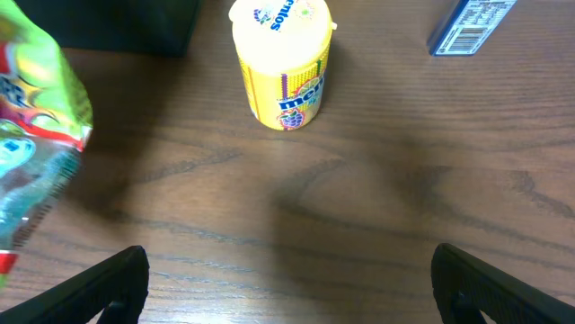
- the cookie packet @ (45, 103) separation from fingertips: 0.146 m
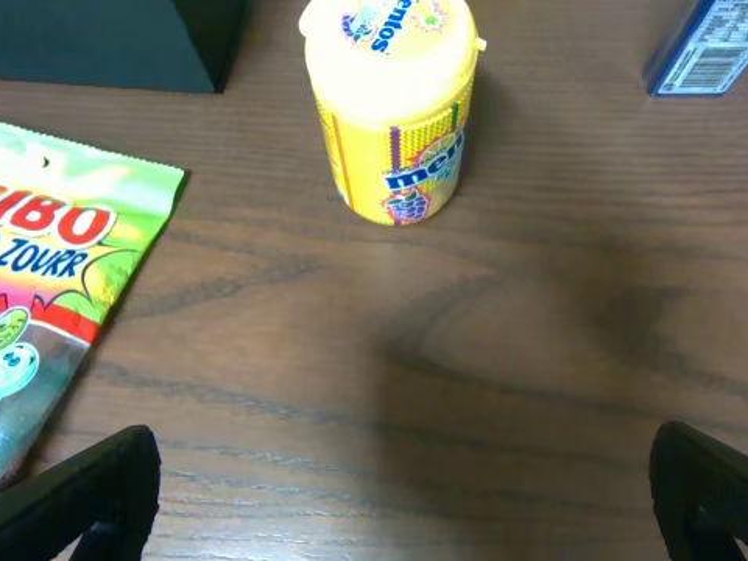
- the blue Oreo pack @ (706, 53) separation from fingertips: 0.235 m
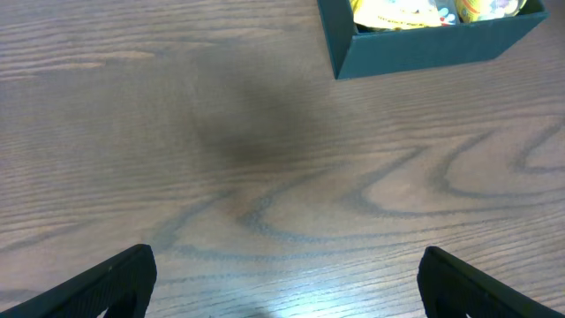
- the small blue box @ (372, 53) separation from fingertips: 0.258 m
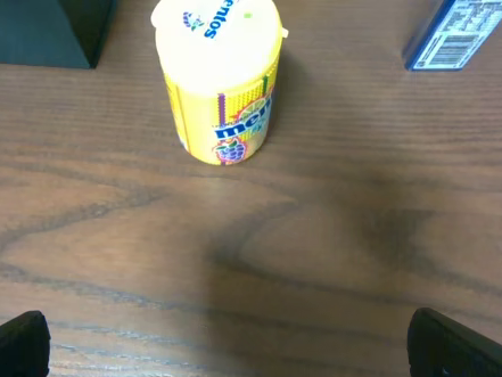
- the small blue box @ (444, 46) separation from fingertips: 0.237 m
